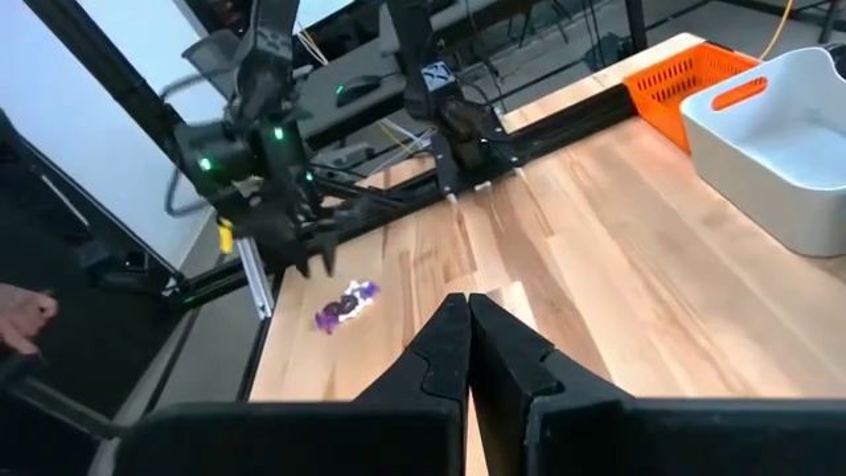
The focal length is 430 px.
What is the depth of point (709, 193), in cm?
45.0
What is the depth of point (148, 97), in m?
0.543
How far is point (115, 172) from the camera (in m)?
2.431
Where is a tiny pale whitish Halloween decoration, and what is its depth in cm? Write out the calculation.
Location: (341, 310)
Endpoints: (322, 328), (372, 281)
Apparent size = sqrt((372 - 322)^2 + (328 - 281)^2) = 69 px
True size: about 9.0 cm
Depth = focal length * true size / apparent size = 430 * 9.0 / 69 = 56.1 cm
